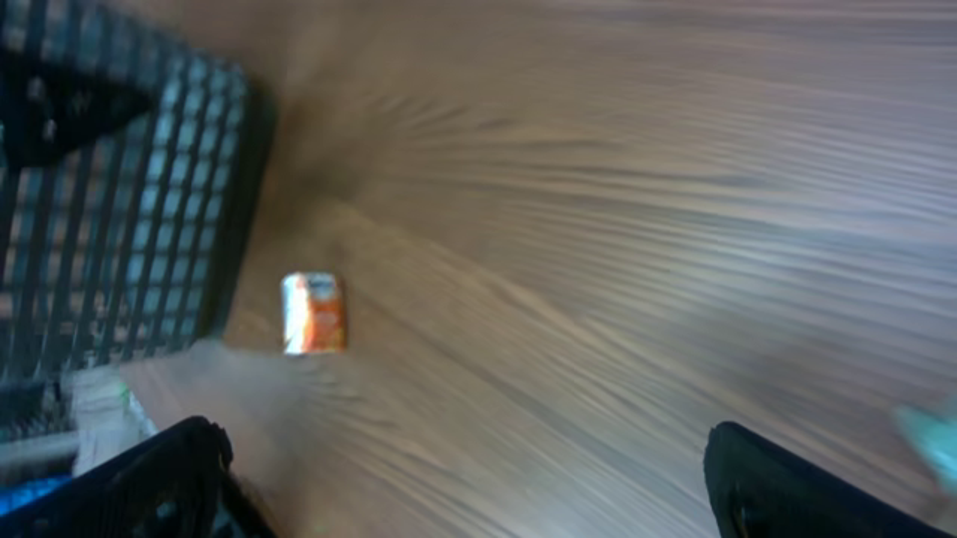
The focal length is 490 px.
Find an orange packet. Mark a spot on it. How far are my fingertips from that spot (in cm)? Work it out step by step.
Where the fingertips would meet: pixel (473, 445), depth ≈ 9.5 cm
Orange packet: pixel (314, 308), depth ≈ 44.7 cm
Forward = object depth − fingertip depth = 44.7 − 9.5 = 35.2 cm
Right of the fingertips ≈ -14.7 cm
Down from the fingertips ≈ 0.4 cm
Total distance = √(forward² + right² + down²) = √(35.2² + (-14.7)² + 0.4²) = 38.1 cm
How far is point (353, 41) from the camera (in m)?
0.502
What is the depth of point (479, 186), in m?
0.399
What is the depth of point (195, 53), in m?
0.477
